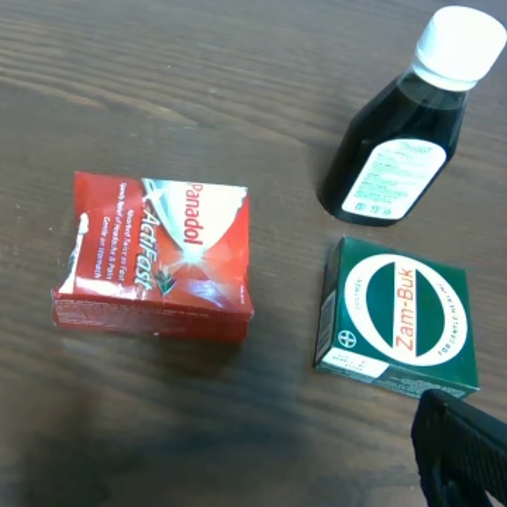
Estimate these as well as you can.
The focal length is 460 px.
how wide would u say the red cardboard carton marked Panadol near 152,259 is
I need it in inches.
roughly 3 inches
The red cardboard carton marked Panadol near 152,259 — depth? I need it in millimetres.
roughly 196 millimetres
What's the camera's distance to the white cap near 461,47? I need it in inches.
roughly 7 inches
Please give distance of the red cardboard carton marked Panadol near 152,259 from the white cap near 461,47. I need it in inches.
roughly 6 inches
